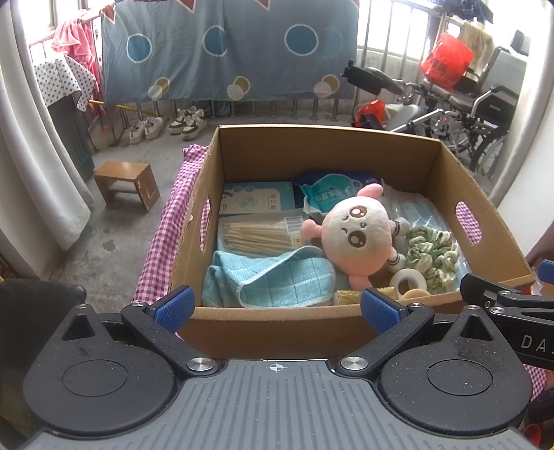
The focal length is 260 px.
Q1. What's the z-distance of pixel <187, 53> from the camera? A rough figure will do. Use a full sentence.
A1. The depth of pixel <187, 53> is 1.3 metres.

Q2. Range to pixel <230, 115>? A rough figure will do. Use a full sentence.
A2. The estimated depth of pixel <230, 115> from the camera is 1.7 metres.

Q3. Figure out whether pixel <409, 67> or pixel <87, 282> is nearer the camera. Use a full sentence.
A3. Comparing how far pixel <87, 282> and pixel <409, 67> are from the camera, the nearer is pixel <87, 282>.

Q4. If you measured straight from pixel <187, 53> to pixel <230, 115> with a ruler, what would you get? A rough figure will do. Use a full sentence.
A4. The distance of pixel <187, 53> from pixel <230, 115> is about 0.6 metres.

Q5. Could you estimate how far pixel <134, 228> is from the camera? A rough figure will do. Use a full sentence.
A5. The range from the camera to pixel <134, 228> is 1.0 metres.

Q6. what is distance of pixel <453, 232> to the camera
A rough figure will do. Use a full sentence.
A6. From where the picture was taken, pixel <453, 232> is about 0.3 metres away.

